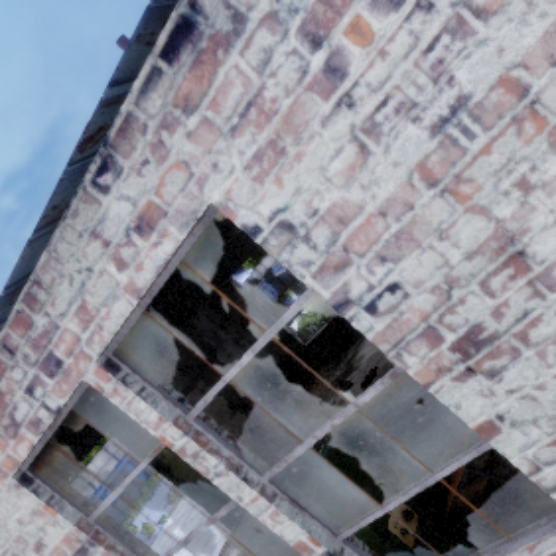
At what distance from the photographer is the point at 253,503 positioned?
16.0ft

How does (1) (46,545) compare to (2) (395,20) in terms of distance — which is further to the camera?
(1) (46,545)

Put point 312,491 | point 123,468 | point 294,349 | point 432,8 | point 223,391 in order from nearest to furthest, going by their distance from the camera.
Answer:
1. point 432,8
2. point 312,491
3. point 223,391
4. point 294,349
5. point 123,468

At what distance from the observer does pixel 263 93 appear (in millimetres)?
3393

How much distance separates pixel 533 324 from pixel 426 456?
3375mm

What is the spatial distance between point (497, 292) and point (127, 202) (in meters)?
2.28

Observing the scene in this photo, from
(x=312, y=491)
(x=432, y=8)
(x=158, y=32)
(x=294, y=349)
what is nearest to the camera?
(x=432, y=8)

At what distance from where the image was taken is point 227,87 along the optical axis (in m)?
3.45

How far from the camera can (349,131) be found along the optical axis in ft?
10.9

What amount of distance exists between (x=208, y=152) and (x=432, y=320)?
1.61 metres

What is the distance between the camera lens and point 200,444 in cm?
479

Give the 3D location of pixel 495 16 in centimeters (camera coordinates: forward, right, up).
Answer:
(287, 98, 115)

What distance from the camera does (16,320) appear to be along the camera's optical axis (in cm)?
482

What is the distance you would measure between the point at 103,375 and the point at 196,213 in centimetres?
167

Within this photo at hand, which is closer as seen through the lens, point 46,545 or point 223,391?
point 46,545

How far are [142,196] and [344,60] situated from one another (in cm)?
149

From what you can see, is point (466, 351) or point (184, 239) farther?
point (184, 239)

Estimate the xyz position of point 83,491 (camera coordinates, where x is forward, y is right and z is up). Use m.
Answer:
(42.30, -13.12, -14.60)

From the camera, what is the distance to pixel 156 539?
23.4 metres

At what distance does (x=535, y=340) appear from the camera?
3.47 meters

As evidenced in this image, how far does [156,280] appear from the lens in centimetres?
435

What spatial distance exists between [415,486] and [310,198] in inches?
89.3

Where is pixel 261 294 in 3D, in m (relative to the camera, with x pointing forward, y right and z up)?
(55.94, -1.41, -1.63)
